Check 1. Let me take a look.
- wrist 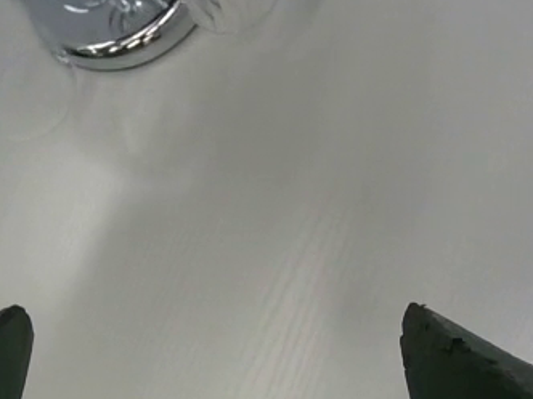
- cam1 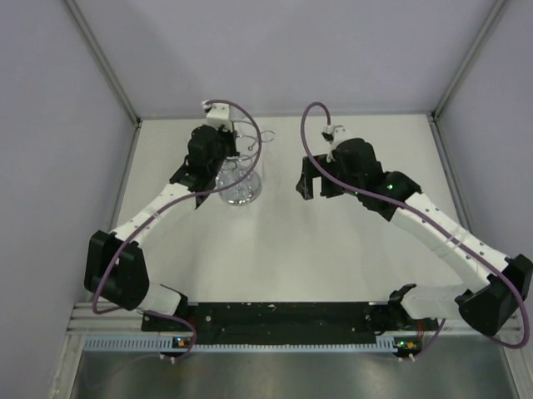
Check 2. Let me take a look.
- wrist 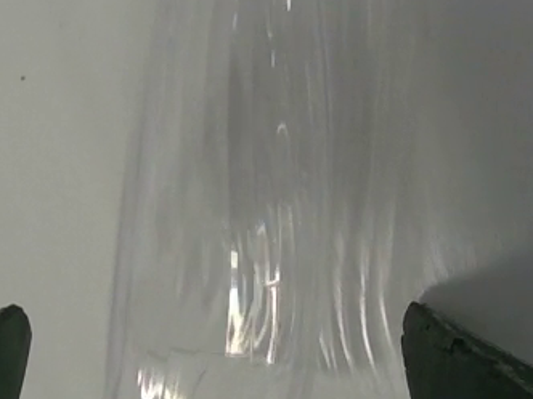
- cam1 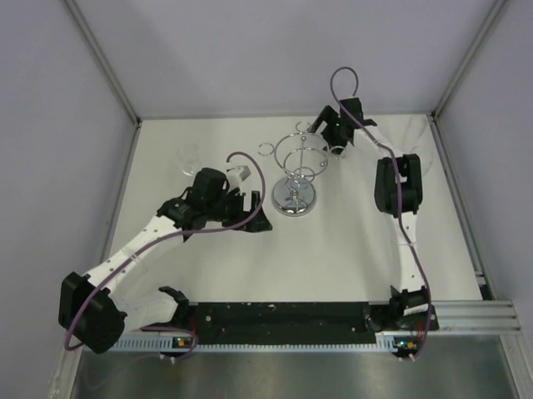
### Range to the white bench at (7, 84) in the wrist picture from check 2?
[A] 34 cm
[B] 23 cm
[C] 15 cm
B

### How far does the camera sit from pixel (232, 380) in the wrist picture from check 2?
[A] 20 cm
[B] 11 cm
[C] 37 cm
A

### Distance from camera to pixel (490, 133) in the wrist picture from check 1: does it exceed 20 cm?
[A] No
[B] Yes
B

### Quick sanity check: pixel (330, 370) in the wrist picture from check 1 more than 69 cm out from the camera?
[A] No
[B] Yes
A

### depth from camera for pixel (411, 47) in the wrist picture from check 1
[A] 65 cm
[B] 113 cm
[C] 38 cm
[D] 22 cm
C

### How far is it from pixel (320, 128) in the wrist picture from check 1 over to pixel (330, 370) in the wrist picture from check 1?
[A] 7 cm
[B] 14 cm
B

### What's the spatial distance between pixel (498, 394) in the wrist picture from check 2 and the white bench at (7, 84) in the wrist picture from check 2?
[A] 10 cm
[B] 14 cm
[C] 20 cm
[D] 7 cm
C

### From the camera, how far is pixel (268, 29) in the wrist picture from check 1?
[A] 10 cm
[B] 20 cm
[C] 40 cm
C

